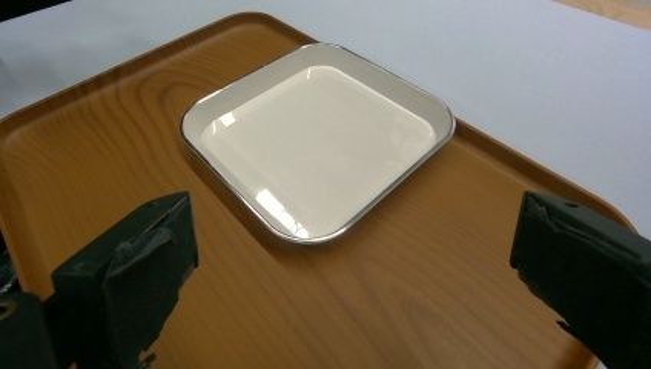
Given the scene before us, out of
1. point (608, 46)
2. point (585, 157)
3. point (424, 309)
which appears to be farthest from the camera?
point (608, 46)

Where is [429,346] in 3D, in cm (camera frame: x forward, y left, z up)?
(16.0, -5.0, -7.8)

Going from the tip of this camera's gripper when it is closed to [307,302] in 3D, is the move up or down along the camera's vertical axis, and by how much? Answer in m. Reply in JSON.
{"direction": "down", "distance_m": 0.055}

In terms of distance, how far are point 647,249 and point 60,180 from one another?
300 millimetres

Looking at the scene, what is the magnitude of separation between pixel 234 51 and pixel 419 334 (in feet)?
0.937

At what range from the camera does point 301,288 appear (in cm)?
18.0

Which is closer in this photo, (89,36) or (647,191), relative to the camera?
(647,191)

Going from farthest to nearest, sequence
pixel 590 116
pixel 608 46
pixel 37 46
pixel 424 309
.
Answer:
1. pixel 37 46
2. pixel 608 46
3. pixel 590 116
4. pixel 424 309

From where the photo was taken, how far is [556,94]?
26.5 centimetres

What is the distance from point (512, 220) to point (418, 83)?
139 millimetres

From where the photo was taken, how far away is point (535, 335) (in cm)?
15.9

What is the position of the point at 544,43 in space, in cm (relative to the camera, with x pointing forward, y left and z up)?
(30.5, -20.2, 12.9)

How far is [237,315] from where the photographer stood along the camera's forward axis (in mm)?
174

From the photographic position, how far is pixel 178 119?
10.42 inches

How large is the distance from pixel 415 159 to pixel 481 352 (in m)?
0.120

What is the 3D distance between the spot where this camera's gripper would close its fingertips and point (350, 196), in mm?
100

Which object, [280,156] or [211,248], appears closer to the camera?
[211,248]

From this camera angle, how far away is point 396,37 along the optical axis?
0.324 m

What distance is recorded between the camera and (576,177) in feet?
0.710

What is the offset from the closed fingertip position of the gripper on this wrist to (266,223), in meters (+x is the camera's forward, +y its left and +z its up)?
(0.071, 0.041, -0.015)

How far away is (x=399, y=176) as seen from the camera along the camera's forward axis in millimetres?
201

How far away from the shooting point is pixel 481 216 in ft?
0.653

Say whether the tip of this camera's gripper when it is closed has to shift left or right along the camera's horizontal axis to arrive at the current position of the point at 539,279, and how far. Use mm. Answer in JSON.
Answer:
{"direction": "right", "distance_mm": 43}

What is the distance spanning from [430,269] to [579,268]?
11.6 centimetres

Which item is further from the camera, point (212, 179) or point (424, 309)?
point (212, 179)

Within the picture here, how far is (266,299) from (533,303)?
0.451 feet

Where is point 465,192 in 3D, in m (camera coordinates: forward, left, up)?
(0.209, -0.089, -0.006)
